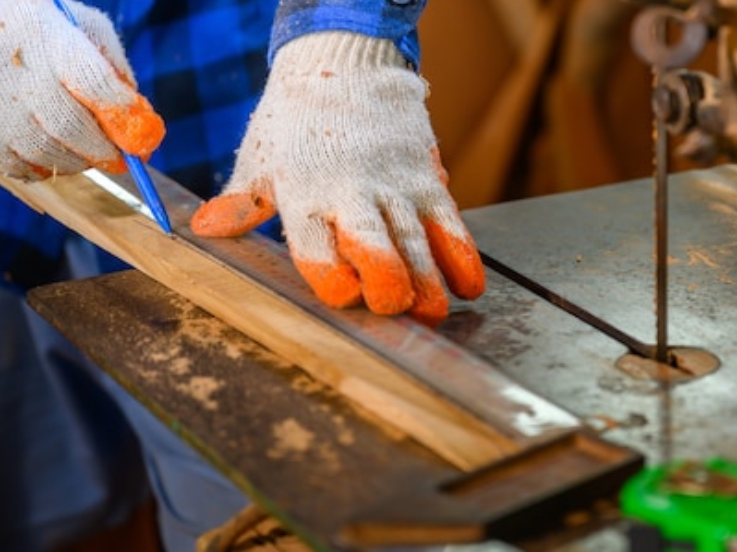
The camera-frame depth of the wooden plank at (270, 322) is 44.2 inches.
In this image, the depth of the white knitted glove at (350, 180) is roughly 46.7 inches.
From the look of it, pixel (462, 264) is 46.6 inches from the camera.
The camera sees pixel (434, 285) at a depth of 45.5 inches.
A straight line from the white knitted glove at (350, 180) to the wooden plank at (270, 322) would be 4.3 inches long.
